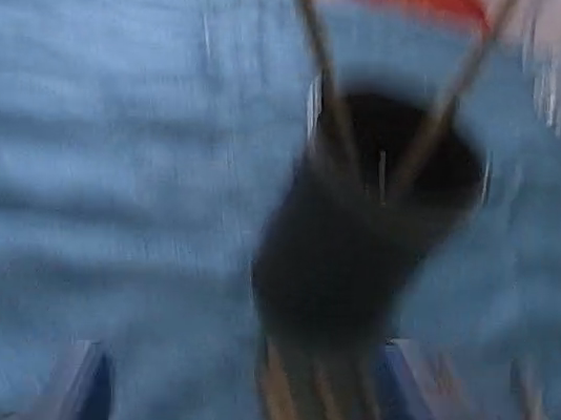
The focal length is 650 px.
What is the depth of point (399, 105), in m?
0.290
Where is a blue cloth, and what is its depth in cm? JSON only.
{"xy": [15, 144], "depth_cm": 34.3}
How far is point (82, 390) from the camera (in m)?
0.097
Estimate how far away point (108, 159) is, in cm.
35.4
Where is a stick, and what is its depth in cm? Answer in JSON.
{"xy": [440, 116], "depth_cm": 28.4}
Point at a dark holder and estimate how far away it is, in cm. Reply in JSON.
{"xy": [335, 263], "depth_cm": 26.7}
